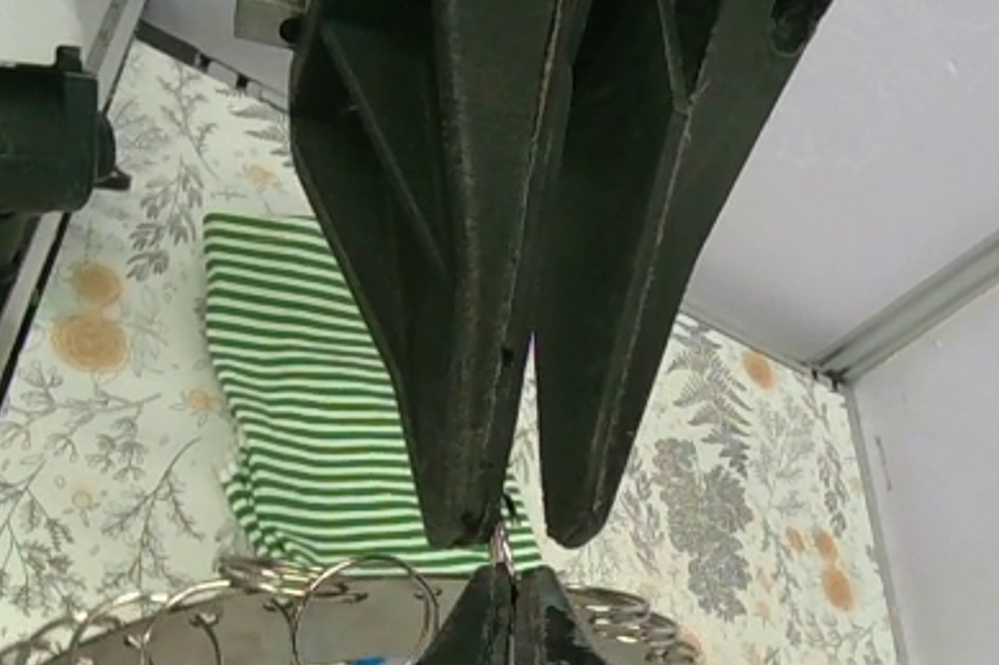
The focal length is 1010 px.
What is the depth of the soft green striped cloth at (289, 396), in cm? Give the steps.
Real size ≈ 21.2 cm
Edge pixels: (206, 233), (369, 553)
Size in the image = √((369 - 206)² + (553 - 233)²) = 359 px
Depth = focal length × real size / size in the image = 1010 × 21.2 / 359 = 59.6 cm
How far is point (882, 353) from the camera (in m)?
1.011
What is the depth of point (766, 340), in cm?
103.4
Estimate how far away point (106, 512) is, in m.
0.508
